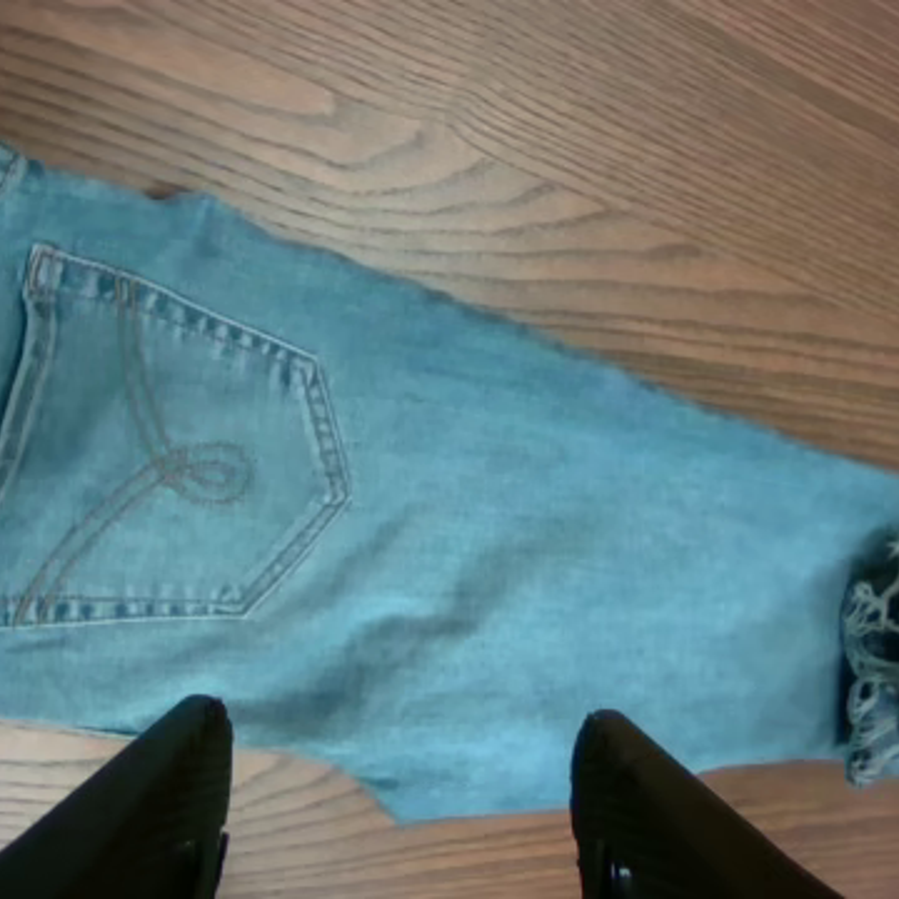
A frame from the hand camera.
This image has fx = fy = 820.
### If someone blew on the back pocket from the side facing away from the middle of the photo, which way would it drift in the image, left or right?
Right

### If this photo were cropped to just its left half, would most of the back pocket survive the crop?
Yes

